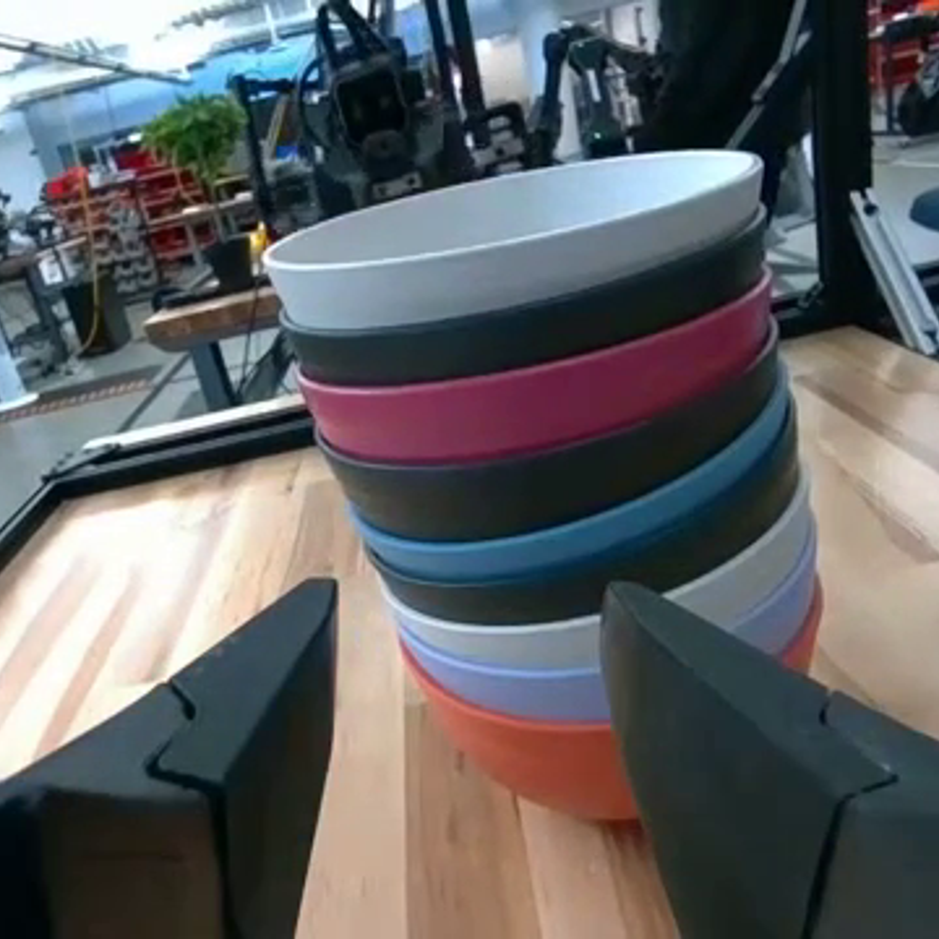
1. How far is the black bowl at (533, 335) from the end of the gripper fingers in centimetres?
10.8 cm
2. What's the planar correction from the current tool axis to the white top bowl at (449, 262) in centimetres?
left: 0.1 cm, up: 3.5 cm
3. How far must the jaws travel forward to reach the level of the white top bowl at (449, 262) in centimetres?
10.6 cm
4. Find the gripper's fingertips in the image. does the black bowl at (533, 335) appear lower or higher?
higher
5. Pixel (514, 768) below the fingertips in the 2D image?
yes
